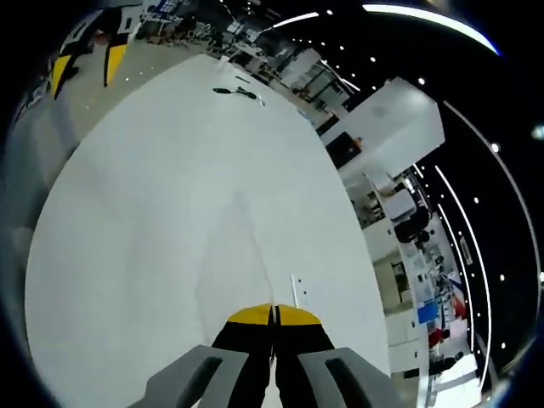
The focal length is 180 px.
1. The surface at (255, 184) vs the white table @ (127, 212), which is nearer the lens?
a: the surface at (255, 184) b: the white table @ (127, 212)
b: the white table @ (127, 212)
2. Which has the lower depth value, the surface at (417, 210) or the surface at (178, 189)?
a: the surface at (178, 189) b: the surface at (417, 210)
a: the surface at (178, 189)
3. For the surface at (122, 240) and the surface at (413, 280), whose distance to the camera is larger?
a: the surface at (413, 280) b: the surface at (122, 240)
a: the surface at (413, 280)
4. Measured from the camera, is the surface at (292, 178) farther than the surface at (270, 82)?
a: Yes b: No
b: No
5. Distance of the white table @ (127, 212) relative to the surface at (255, 184)?
a: 23.4 centimeters b: 34.5 centimeters
b: 34.5 centimeters
6. Distance between the surface at (122, 240) and the surface at (292, 178) please
a: 29.1 centimeters b: 118.0 centimeters c: 58.6 centimeters
c: 58.6 centimeters
